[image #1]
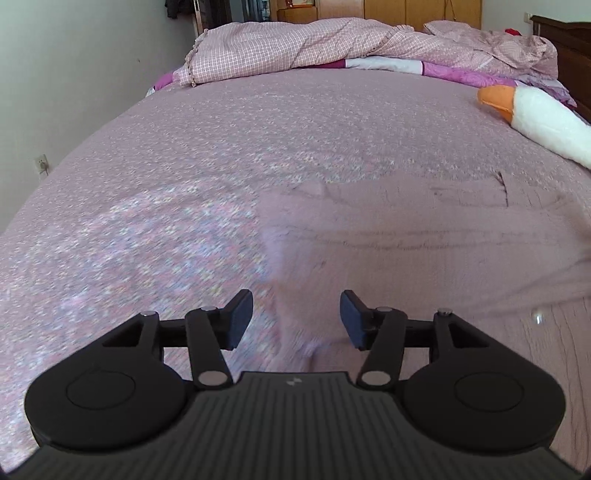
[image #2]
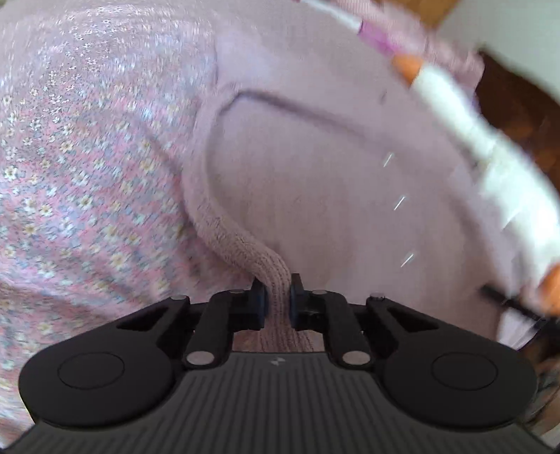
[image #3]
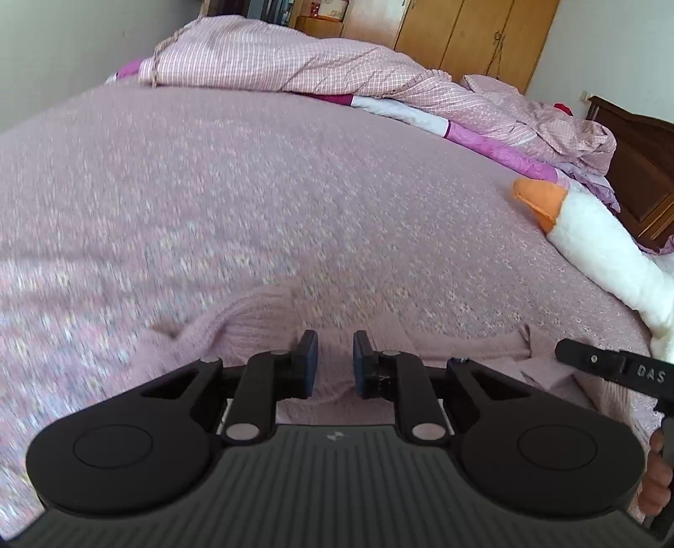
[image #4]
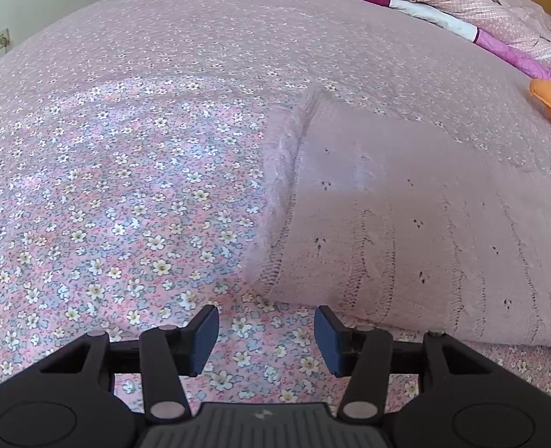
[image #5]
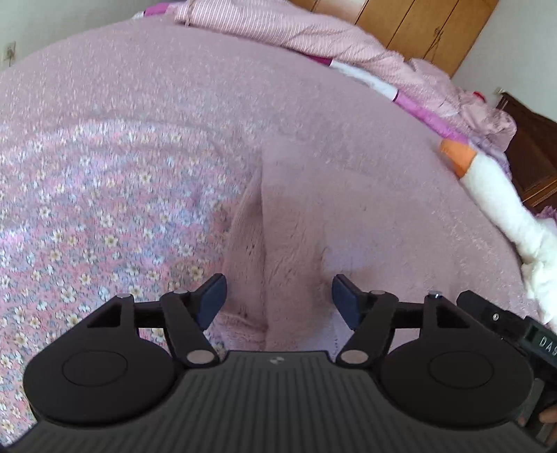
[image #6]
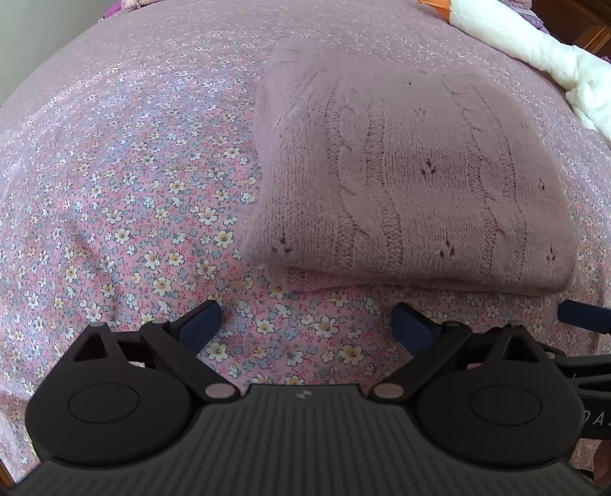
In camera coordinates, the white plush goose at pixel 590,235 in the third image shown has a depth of 422 millimeters.
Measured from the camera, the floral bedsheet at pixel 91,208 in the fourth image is 232 millimeters away.
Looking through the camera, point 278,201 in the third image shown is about 354 millimeters away.
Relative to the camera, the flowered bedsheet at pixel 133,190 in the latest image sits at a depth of 191 millimeters.
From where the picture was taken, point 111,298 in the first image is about 228 millimeters away.
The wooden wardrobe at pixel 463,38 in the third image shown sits 1781 millimeters from the camera.
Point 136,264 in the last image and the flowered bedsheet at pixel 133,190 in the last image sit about 66 millimeters from each other.
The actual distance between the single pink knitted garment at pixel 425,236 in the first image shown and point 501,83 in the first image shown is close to 1023 millimeters.
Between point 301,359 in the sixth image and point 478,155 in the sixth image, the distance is 157 millimeters.
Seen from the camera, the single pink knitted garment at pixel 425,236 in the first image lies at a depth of 264 millimeters.
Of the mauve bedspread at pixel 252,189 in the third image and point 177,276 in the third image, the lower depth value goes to point 177,276 in the third image.
